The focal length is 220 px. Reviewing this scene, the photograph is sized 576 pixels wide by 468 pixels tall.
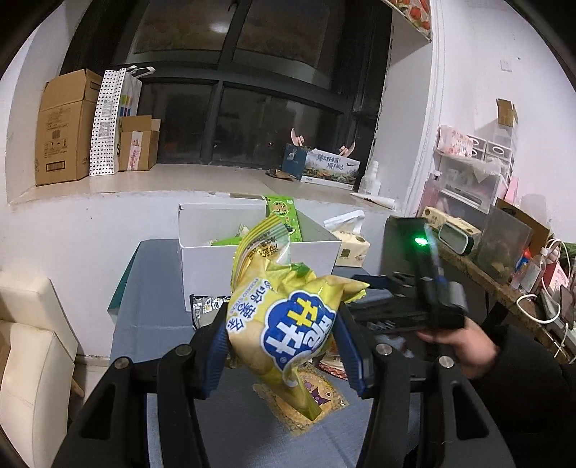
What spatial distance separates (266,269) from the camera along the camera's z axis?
126mm

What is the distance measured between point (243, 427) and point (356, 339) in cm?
20.6

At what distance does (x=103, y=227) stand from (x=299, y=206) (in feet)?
1.843

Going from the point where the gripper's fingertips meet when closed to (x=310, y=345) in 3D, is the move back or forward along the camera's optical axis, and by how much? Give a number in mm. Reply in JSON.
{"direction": "back", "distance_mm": 35}

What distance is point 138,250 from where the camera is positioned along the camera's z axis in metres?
0.456

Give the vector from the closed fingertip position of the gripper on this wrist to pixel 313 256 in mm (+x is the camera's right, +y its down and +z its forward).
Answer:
(52, -22, 265)

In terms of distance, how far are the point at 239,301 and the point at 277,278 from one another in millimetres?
24

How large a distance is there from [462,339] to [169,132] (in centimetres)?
117.9

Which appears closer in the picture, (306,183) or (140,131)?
(140,131)

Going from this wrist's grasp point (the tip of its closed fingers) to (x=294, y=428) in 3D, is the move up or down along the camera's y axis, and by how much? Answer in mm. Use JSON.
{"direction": "down", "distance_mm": 162}

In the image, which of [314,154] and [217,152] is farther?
[217,152]

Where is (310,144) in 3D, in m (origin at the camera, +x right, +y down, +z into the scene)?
(0.148, -0.585, 1.131)

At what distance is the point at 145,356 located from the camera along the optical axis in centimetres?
23.3

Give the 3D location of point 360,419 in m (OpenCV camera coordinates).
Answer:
(0.099, 0.221, 0.211)

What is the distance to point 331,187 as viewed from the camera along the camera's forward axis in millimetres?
981

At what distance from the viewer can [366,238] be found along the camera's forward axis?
81.6cm

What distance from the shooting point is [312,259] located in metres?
0.399

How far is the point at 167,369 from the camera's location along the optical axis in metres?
0.061

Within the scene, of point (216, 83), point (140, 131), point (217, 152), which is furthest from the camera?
point (217, 152)

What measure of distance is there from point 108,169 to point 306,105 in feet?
3.279

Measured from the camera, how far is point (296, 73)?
2.930ft

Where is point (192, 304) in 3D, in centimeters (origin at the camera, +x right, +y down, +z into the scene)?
(-13.9, 8.3, 30.7)

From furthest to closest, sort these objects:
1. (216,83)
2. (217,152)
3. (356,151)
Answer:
(356,151) → (217,152) → (216,83)

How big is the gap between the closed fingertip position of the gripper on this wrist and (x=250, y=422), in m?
0.180

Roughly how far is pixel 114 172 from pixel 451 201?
1379mm

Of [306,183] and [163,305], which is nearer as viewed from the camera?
[163,305]

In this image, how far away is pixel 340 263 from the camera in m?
0.573
